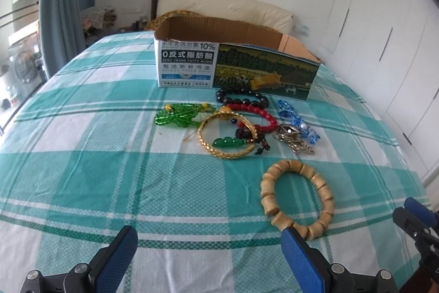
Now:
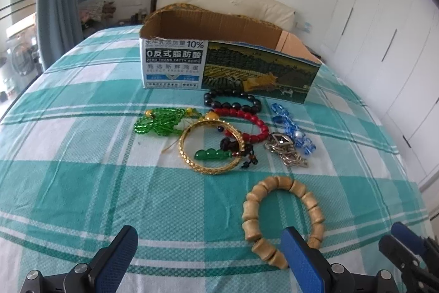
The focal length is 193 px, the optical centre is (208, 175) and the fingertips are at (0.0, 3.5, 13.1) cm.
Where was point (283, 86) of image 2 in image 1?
[287, 84]
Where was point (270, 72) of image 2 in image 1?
[275, 71]
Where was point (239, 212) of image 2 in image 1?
[257, 191]
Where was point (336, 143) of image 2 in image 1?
[338, 135]
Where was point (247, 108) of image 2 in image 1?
[256, 103]
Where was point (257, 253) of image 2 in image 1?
[277, 226]
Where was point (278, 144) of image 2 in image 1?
[286, 134]
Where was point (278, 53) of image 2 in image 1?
[282, 53]
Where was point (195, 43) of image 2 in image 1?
[207, 45]
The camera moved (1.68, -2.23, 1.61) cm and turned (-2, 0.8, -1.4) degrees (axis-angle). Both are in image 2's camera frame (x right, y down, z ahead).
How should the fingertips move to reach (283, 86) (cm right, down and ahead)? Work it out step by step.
Match in image 1: (287, 84)
Lens distortion: too large to triangulate
Estimated depth ≈ 26.8 cm
Right of the camera ≈ 12.0 cm
Down from the camera ≈ -14.2 cm
Offset = (right, down, depth) - fingertips = (12.0, -14.2, 26.8) - (0.0, 3.5, 13.1) = (12.0, -17.7, 13.7) cm
Would the fingertips close on that exact spot? no
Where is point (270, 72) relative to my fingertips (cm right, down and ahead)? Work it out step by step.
Match in image 1: (275, 71)
Lens distortion: too large to triangulate
Estimated depth ≈ 24.6 cm
Right of the camera ≈ 9.2 cm
Down from the camera ≈ -15.3 cm
Offset = (right, down, depth) - fingertips = (9.2, -15.3, 24.6) - (0.0, 3.5, 13.1) = (9.2, -18.8, 11.5) cm
Would the fingertips close on that exact spot? no
